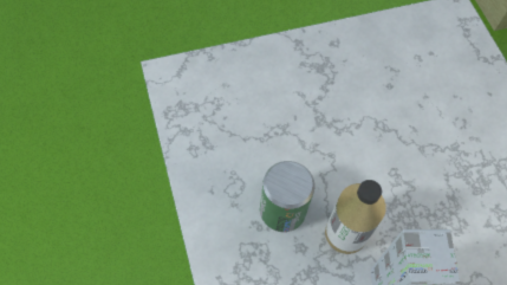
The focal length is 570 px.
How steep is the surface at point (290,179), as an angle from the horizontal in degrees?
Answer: 0
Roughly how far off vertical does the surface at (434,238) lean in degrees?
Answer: 90
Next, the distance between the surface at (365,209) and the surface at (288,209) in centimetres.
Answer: 10.9
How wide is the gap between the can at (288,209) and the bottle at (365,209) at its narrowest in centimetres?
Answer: 3.5
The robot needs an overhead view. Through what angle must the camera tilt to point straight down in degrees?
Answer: 28
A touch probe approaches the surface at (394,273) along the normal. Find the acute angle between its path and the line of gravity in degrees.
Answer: 90
